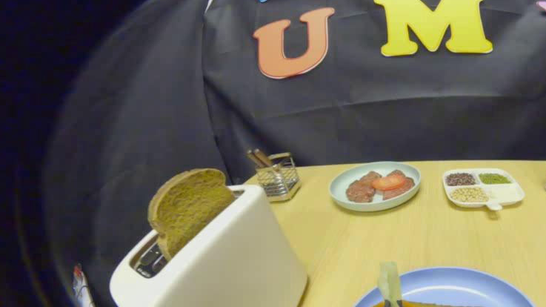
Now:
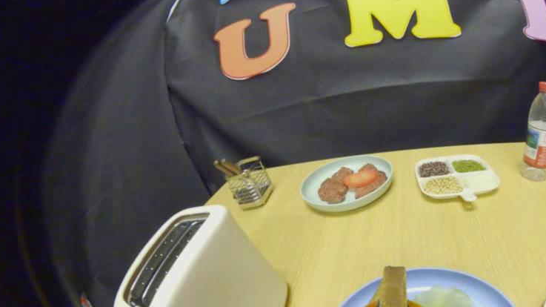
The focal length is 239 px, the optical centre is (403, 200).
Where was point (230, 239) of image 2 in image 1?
[259, 220]
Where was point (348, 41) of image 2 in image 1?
[384, 51]
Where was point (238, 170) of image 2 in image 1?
[269, 163]
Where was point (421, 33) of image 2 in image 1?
[454, 47]
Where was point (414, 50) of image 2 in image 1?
[447, 63]
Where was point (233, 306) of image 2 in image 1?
[250, 285]
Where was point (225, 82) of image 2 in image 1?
[262, 79]
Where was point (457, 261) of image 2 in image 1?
[480, 265]
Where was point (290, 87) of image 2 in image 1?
[325, 91]
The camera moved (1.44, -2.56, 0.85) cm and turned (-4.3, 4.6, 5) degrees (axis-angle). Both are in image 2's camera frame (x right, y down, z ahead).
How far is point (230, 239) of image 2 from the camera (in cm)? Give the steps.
Match in image 1: (259, 220)
Lens distortion: too large to triangulate
Depth ≈ 18.2 cm
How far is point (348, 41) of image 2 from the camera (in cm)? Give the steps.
Match in image 1: (384, 51)
Lens distortion: too large to triangulate
Depth ≈ 55.8 cm
